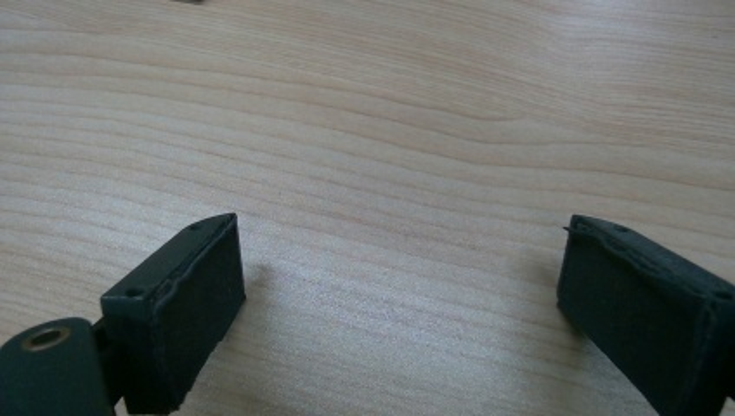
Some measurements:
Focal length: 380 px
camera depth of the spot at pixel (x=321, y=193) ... 11.8 centimetres
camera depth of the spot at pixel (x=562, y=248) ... 10.9 centimetres
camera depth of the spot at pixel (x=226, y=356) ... 9.7 centimetres
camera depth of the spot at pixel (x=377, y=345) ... 9.7 centimetres
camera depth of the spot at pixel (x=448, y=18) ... 15.3 centimetres
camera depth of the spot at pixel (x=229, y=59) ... 14.4 centimetres
